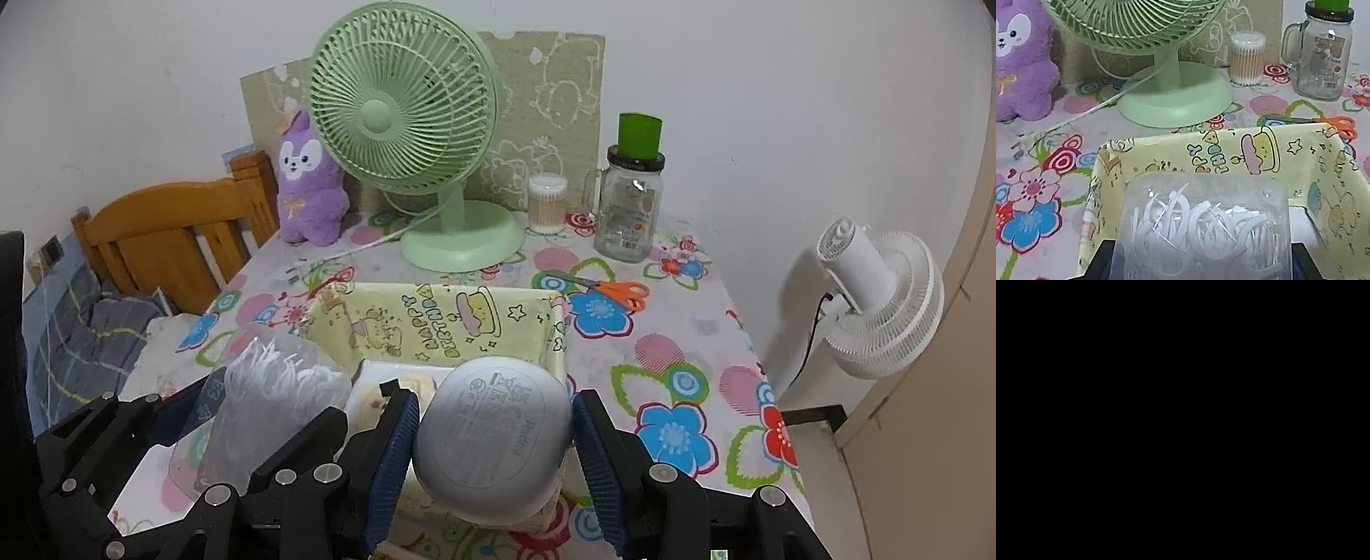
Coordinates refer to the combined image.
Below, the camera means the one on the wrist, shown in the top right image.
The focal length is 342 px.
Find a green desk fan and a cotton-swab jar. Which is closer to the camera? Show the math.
Green desk fan: pixel (1140, 5), depth ≈ 31.3 cm
Cotton-swab jar: pixel (1246, 57), depth ≈ 50.7 cm
Depths: 31.3 < 50.7
Closer: green desk fan
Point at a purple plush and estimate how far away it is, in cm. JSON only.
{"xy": [1018, 54], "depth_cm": 43.3}
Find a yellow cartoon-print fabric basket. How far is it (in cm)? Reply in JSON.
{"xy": [1357, 209], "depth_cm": 22.6}
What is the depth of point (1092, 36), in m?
0.35
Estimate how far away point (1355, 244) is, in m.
0.23
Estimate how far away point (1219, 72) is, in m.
0.53
